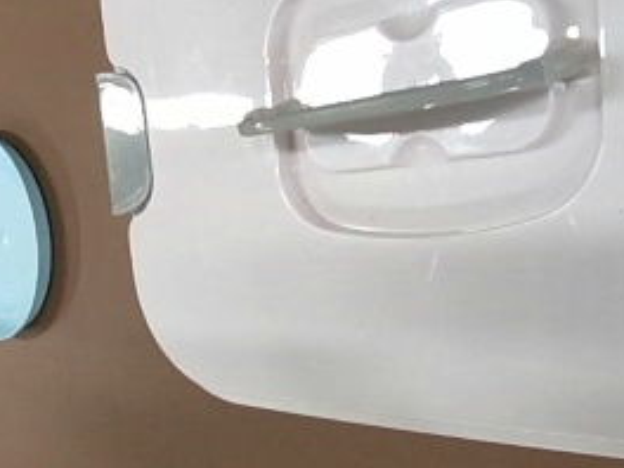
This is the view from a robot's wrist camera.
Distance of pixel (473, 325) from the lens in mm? About 311 mm.
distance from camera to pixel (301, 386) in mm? I'd say 364 mm.
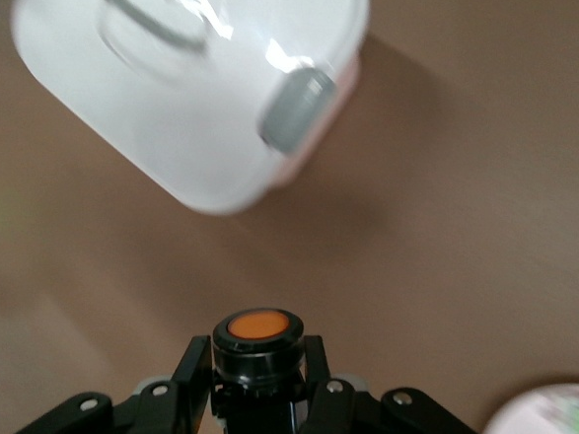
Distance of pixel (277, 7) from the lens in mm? About 289 mm.
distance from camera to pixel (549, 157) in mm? I'd say 367 mm.
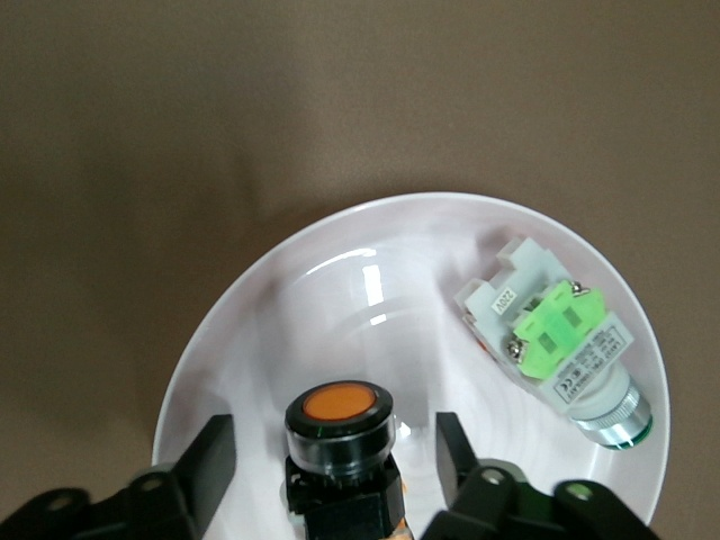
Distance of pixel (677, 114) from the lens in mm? About 171 mm.
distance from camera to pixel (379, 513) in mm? I'd say 132 mm.
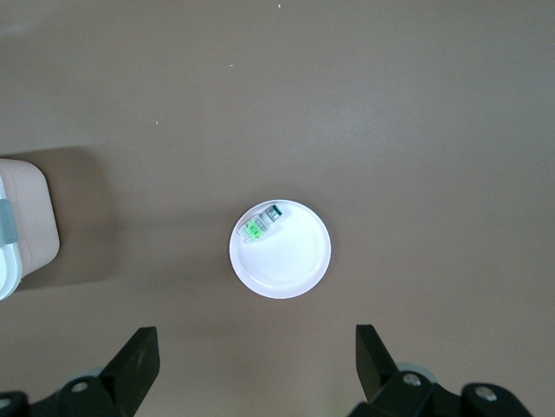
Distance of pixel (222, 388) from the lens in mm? About 668 mm.
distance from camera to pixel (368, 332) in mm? I'd say 139 mm.
